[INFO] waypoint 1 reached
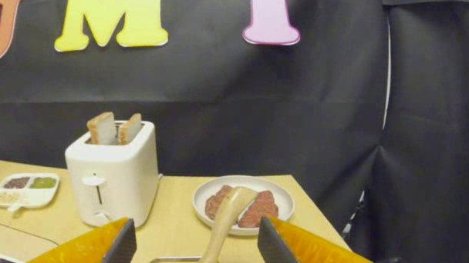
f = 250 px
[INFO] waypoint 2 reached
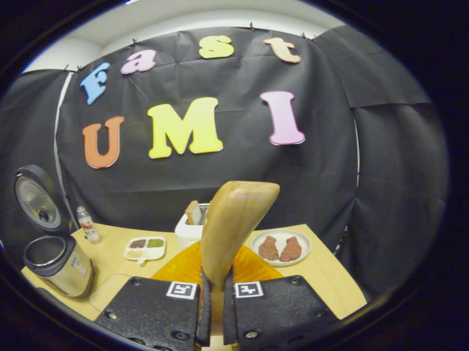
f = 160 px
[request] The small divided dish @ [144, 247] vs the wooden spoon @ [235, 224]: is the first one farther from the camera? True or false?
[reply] True.
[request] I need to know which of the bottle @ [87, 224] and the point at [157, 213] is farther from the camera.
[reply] The point at [157, 213].
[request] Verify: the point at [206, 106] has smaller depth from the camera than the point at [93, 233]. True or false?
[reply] False.
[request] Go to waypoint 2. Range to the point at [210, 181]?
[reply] Roughly 69.7cm.
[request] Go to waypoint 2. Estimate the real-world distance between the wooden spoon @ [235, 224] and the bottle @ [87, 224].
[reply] Roughly 69.8cm.
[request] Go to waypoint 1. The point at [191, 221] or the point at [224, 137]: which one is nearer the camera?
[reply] The point at [191, 221].
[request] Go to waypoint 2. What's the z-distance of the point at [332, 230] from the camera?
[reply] Roughly 75.4cm.
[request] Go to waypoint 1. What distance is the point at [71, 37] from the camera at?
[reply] Roughly 56.2cm.
